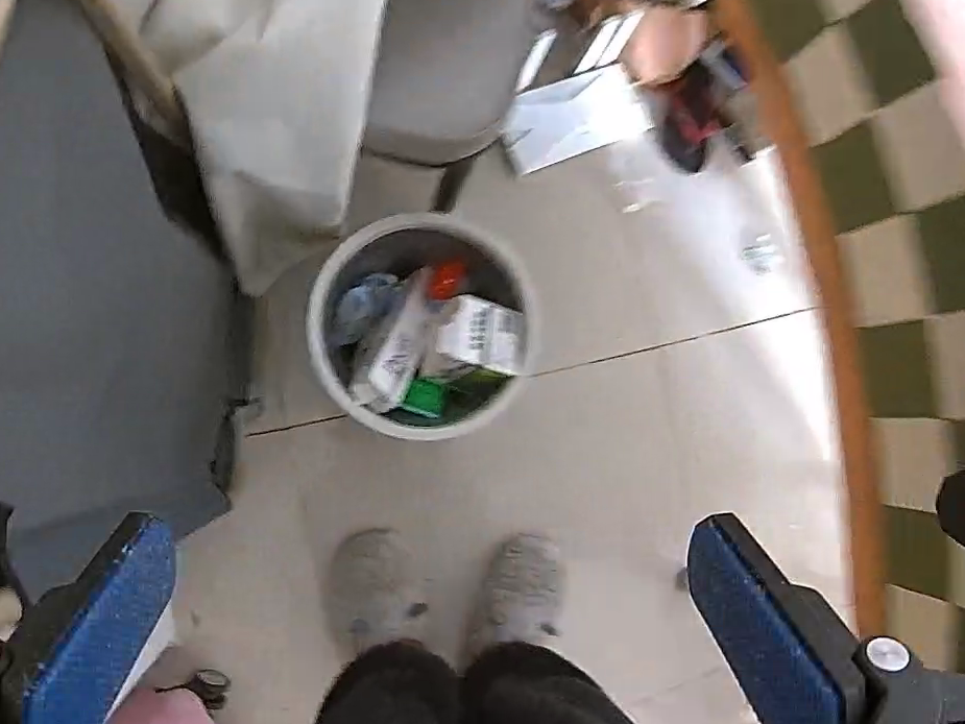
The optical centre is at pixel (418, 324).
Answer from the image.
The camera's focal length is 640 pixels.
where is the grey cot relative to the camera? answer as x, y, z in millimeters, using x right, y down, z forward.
(-236, -38, 359)
